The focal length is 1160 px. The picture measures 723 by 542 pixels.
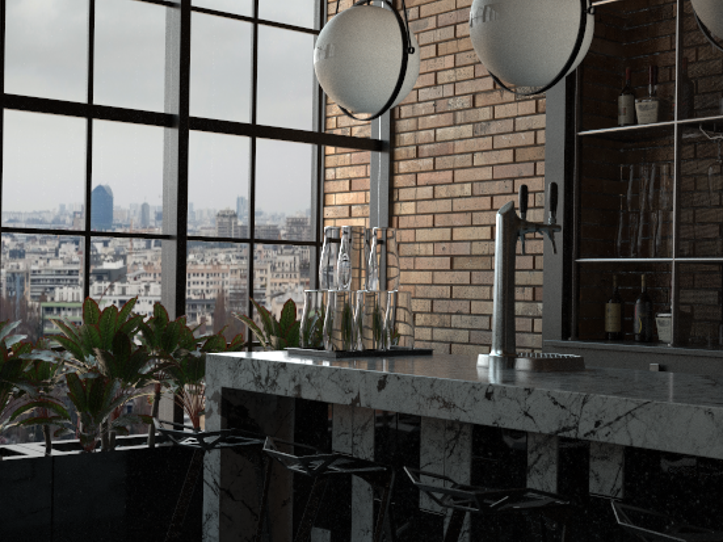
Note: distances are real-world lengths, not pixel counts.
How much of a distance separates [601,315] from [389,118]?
1.62 meters

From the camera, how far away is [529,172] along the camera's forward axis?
17.6ft

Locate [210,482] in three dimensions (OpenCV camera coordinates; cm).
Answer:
(-48, 68, 376)

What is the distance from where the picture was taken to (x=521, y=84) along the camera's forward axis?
3137mm

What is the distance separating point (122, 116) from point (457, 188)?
1.62 m

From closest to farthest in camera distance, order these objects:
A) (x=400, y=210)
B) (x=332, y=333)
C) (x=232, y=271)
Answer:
(x=332, y=333)
(x=232, y=271)
(x=400, y=210)

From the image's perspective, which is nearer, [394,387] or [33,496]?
[394,387]

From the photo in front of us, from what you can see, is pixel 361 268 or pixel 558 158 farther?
pixel 558 158

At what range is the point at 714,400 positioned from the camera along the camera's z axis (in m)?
2.35

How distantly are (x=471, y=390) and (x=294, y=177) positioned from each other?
325 cm

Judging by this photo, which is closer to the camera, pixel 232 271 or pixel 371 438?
pixel 371 438

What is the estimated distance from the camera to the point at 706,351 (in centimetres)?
440

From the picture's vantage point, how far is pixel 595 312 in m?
5.31

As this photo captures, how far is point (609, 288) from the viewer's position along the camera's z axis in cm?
540

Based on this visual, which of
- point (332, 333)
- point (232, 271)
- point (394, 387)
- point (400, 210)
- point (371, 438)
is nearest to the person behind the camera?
point (394, 387)

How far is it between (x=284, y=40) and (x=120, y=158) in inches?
42.6

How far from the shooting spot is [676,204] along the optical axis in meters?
4.72

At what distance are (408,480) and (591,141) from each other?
2506 mm

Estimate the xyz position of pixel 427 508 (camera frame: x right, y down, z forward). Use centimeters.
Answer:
(18, 66, 323)

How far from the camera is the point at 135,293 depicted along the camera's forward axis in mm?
5377

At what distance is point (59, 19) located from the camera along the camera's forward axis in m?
5.16

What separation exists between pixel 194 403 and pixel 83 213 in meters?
0.97

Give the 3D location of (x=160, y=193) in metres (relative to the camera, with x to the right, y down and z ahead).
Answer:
(-0.92, -0.36, 5.45)
